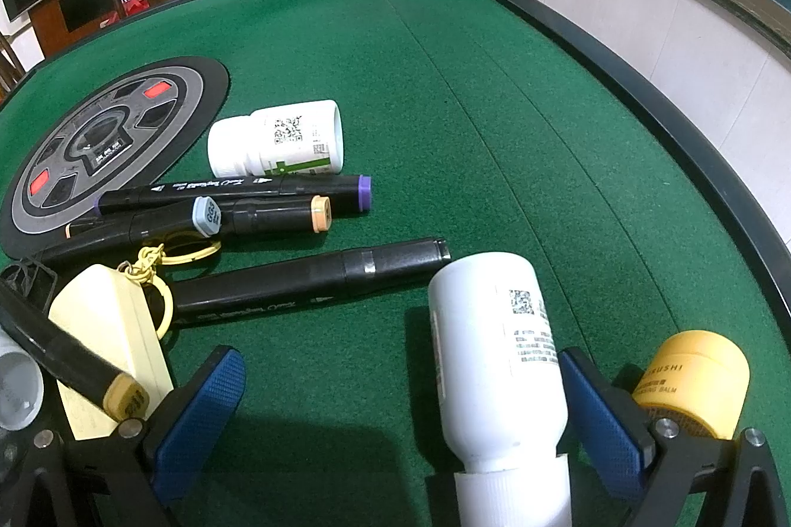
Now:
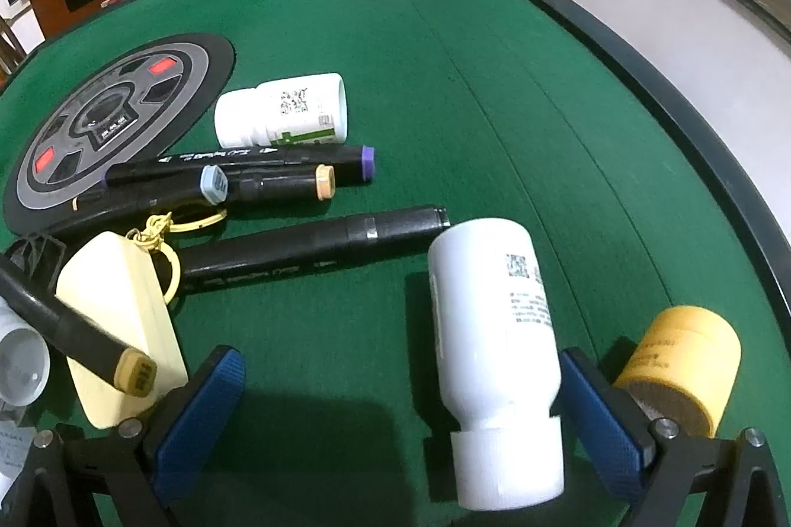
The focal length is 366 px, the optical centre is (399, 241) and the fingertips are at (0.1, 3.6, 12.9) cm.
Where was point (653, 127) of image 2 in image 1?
[648, 140]
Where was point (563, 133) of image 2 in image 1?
[557, 151]
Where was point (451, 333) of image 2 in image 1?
[454, 372]
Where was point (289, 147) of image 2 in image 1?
[284, 176]
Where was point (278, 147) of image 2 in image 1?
[273, 177]
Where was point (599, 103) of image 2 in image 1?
[594, 119]
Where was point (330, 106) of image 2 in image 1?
[326, 134]
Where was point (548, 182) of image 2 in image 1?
[545, 202]
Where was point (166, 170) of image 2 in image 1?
[159, 199]
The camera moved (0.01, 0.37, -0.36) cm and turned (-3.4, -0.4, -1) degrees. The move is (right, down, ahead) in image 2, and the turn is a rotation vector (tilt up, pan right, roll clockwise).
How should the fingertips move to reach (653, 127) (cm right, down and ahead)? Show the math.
Same point in image 1: (648, 140)
Lens distortion: too large to triangulate
Depth by eye ≈ 19.0 cm
Right of the camera ≈ 16.9 cm
Down from the camera ≈ -7.6 cm
From the fingertips = (right, down, depth) − fingertips = (16.9, -7.6, 19.0) − (0.1, 3.6, 12.9) = (16.8, -11.2, 6.1) cm
Between the fingers? no
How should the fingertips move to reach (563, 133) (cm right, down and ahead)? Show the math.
Same point in image 1: (557, 151)
Lens distortion: too large to triangulate
Depth by eye ≈ 17.8 cm
Right of the camera ≈ 8.9 cm
Down from the camera ≈ -5.9 cm
From the fingertips = (right, down, depth) − fingertips = (8.9, -5.9, 17.8) − (0.1, 3.6, 12.9) = (8.8, -9.5, 4.9) cm
Between the fingers? no
